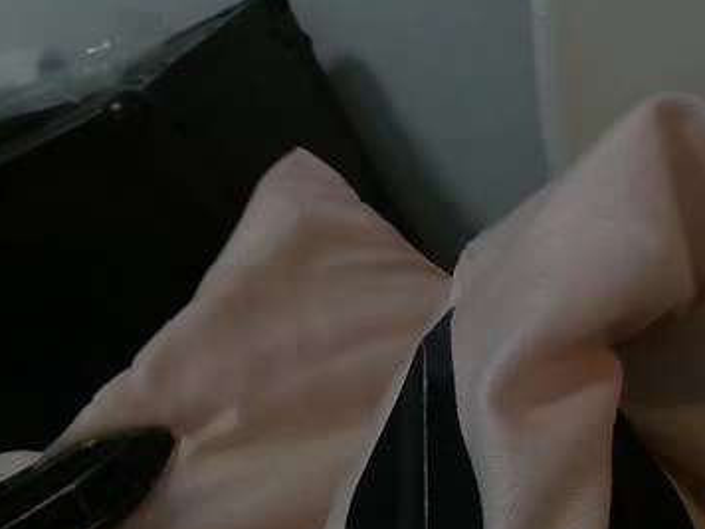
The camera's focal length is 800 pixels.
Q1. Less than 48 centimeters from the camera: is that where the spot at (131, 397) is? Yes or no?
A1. Yes.

